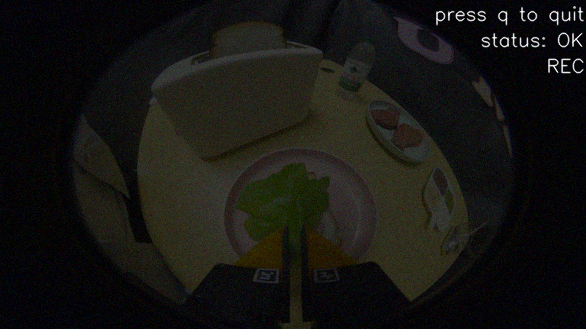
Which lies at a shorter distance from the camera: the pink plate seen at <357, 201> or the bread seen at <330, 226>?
the bread
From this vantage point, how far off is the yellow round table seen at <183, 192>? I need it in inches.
7.7 in
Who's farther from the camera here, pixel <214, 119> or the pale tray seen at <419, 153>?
the pale tray seen at <419, 153>
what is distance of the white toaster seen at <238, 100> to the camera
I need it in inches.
5.8 in
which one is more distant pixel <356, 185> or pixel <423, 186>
pixel <423, 186>
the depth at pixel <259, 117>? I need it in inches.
7.8 in
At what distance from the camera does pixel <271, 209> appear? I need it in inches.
5.5 in
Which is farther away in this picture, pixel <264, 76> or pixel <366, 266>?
pixel <264, 76>
